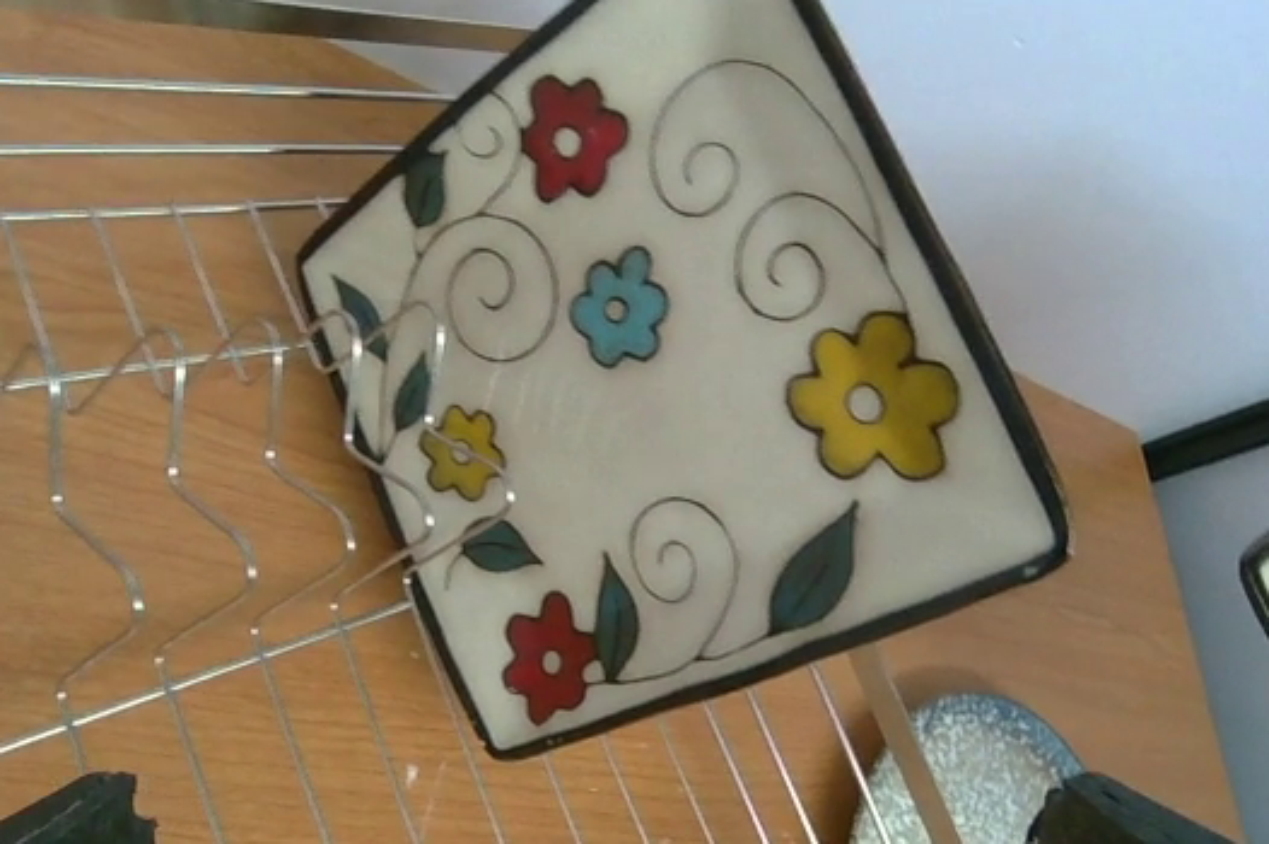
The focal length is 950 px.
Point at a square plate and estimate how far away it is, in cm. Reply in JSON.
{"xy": [729, 377], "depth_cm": 28.5}
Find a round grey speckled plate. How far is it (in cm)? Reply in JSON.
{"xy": [992, 753], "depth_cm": 53.7}
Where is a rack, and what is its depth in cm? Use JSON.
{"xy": [102, 546], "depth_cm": 31.7}
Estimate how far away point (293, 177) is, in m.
0.42
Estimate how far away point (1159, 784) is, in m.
0.66
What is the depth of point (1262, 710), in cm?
75.4
